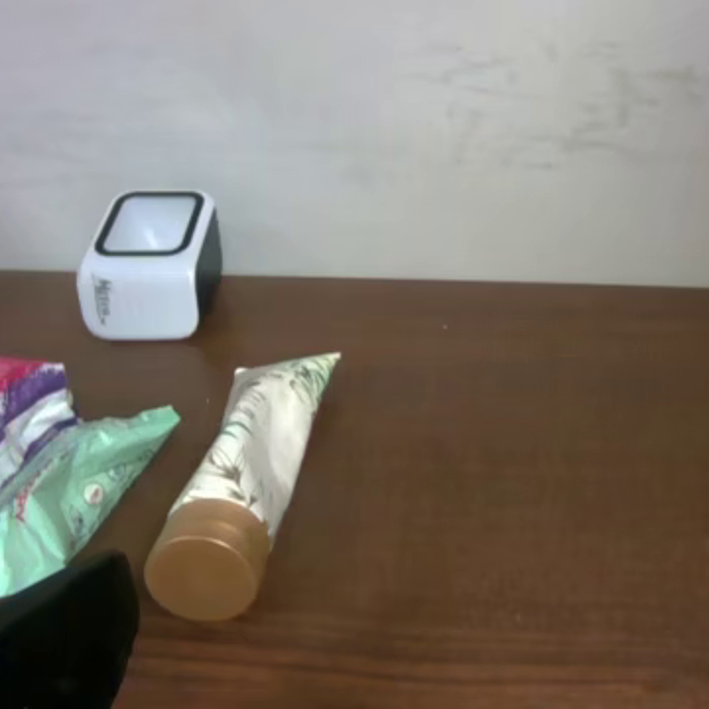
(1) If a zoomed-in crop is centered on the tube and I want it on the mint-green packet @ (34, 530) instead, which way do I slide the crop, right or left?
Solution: left
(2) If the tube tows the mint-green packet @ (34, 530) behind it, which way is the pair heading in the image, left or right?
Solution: right
